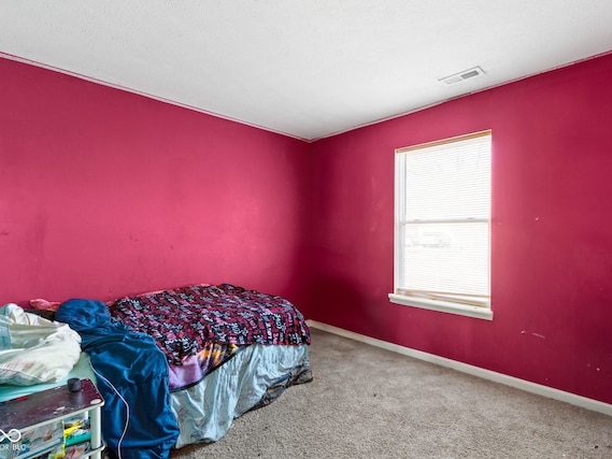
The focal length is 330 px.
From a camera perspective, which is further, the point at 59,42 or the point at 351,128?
the point at 351,128

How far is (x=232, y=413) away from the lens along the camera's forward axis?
7.24ft

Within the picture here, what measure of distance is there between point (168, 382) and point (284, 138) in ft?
10.1

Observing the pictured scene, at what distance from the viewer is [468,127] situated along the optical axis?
2.88 m

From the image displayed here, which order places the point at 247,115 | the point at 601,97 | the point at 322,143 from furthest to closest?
the point at 322,143, the point at 247,115, the point at 601,97

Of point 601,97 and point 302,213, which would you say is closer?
point 601,97

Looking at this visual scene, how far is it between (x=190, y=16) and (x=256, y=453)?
2537mm

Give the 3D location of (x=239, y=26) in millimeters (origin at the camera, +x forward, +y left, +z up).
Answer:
(2013, 400, 1232)

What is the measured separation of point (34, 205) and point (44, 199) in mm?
76

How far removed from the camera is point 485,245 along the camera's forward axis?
2812 millimetres

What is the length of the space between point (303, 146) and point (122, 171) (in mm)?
2226

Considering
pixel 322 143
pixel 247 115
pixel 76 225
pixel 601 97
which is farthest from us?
pixel 322 143

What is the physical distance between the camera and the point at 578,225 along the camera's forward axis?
2.30 metres

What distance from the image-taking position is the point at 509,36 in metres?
2.02

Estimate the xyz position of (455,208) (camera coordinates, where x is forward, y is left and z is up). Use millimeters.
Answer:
(2992, -1391, 200)

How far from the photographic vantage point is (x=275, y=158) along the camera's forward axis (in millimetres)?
4076

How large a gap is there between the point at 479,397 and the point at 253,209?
284cm

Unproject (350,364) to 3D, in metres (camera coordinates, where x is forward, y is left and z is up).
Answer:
(3.09, -0.42, -1.28)

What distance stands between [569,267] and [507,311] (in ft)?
1.90

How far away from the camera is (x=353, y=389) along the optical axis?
261 cm

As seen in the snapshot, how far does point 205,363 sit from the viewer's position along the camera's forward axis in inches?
85.8

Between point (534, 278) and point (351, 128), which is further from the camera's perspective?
point (351, 128)

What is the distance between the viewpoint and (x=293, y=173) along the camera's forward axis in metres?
4.25
